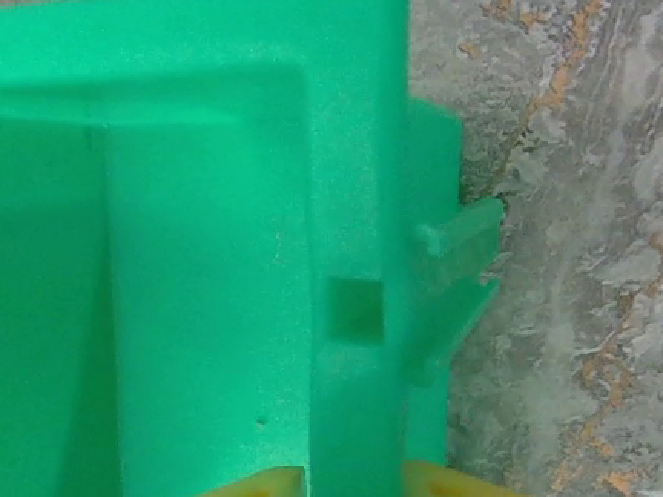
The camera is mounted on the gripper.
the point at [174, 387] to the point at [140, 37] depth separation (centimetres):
10.2
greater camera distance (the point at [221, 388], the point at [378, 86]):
point at [221, 388]
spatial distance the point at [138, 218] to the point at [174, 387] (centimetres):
4.9
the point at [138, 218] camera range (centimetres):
16.7
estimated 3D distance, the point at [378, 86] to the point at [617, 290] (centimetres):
9.0
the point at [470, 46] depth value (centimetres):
13.0
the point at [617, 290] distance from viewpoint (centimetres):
12.4
